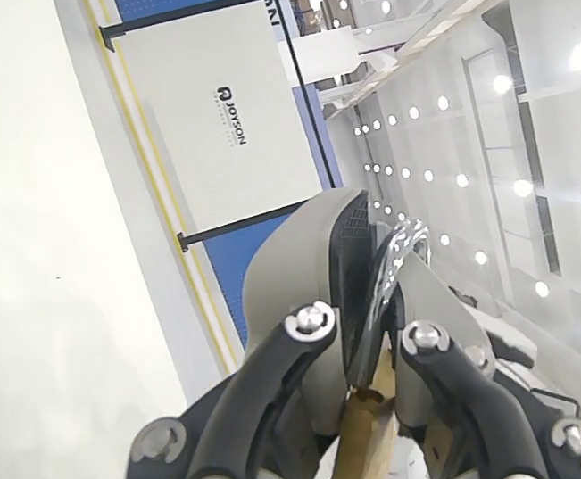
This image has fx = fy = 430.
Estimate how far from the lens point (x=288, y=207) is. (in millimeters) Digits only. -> 3313
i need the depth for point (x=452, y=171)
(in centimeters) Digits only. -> 944.3
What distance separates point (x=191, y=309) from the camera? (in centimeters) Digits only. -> 335.2
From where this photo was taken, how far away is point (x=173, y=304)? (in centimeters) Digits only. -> 310.4
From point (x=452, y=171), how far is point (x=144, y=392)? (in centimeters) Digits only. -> 991.2
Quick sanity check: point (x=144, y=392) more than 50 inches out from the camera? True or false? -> False.
